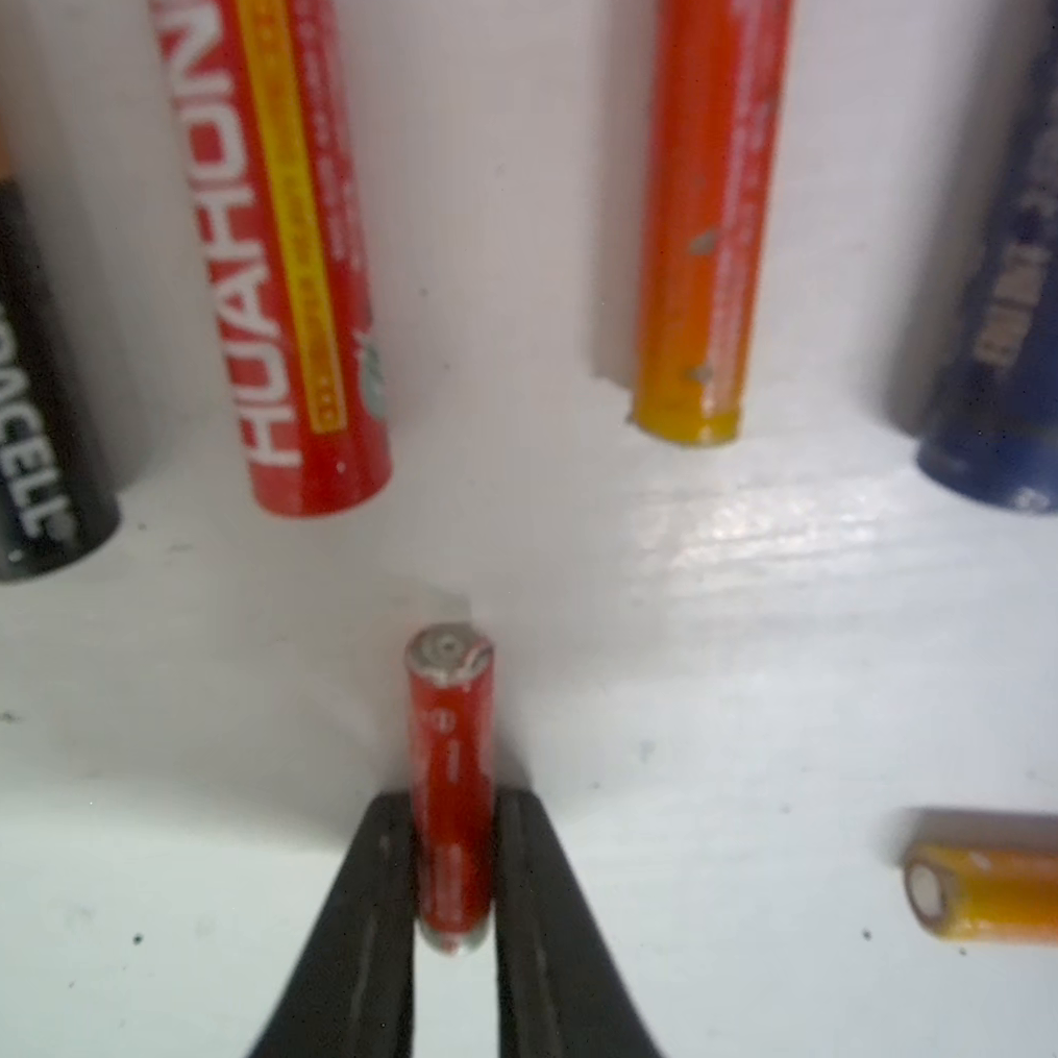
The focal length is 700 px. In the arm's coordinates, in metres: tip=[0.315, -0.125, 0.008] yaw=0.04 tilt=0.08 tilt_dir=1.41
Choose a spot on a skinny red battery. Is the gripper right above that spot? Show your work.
Skinny red battery: at (449, 755)
Where the gripper would land: (464, 828)
Error right in the picture ≈ -0.002 m
Error up in the picture ≈ 0.019 m
Picture right, in the arm's axes = (cos(yaw), sin(yaw)) = (cos(0.04), sin(0.04)) = (0.999, 0.040)
Picture up, in the arm's axes = (-sin(yaw), cos(yaw)) = (-0.040, 0.999)
Move = error right × picture right + error up × picture up = -0.002 × (0.999, 0.040) + 0.019 × (-0.040, 0.999) = (-0.003, 0.019) m
New position = tip + move = (0.315, -0.125) + (-0.003, 0.019) = (0.312, -0.106) m
Distance to move = √((-0.003)² + 0.019²) = 0.019 m
Lined up (within 0.02 m)? 0.019 < 0.02, so yes
